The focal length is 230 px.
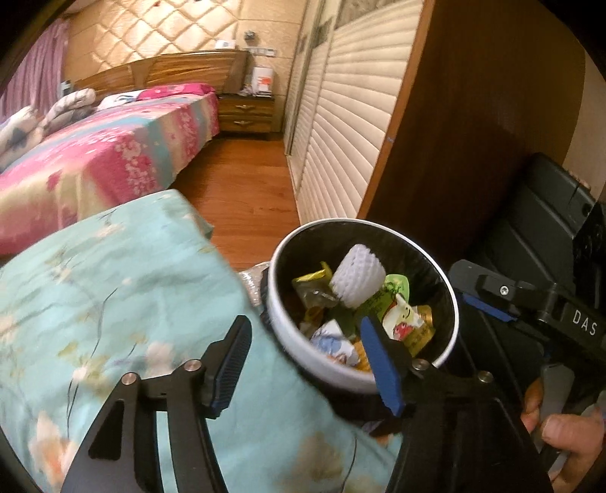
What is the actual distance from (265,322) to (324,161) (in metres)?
0.704

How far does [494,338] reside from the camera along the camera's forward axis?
0.393m

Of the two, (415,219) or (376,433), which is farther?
(415,219)

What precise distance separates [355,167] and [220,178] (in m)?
1.014

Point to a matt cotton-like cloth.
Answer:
[125,288]

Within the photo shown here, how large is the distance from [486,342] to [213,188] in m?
1.351

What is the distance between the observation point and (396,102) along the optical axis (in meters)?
0.302

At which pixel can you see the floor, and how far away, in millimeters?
(242, 189), 1248 millimeters

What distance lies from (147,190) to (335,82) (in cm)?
75.4

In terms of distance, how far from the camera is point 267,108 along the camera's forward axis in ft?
5.536

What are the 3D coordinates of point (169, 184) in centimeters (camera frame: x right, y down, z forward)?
(-55.6, -31.3, 83.8)

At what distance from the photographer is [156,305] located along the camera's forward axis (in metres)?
0.186

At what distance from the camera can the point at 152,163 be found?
0.682 meters

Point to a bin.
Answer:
(363, 299)

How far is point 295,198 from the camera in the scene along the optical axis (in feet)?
4.133

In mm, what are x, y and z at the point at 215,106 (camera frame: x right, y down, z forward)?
(-695, -1207, 1498)

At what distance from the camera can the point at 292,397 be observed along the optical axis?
6.26 inches

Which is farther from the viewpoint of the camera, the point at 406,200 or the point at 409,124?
the point at 406,200

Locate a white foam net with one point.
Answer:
(358,280)

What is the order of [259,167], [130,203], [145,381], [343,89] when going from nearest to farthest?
[145,381] < [130,203] < [343,89] < [259,167]

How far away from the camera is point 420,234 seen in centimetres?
46.7
